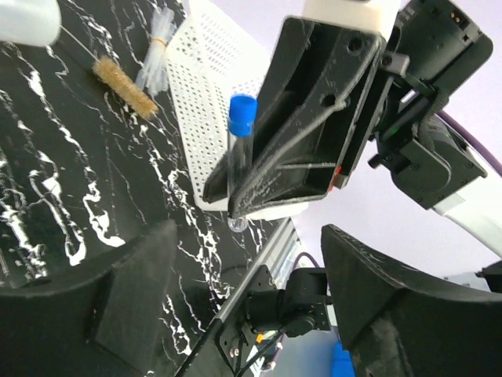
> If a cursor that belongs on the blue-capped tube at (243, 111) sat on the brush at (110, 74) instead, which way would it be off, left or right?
Left
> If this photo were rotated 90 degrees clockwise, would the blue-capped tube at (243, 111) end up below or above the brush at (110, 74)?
Below
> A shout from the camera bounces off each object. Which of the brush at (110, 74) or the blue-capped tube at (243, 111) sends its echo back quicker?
The blue-capped tube
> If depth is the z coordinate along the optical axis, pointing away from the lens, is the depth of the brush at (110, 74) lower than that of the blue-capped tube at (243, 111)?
No
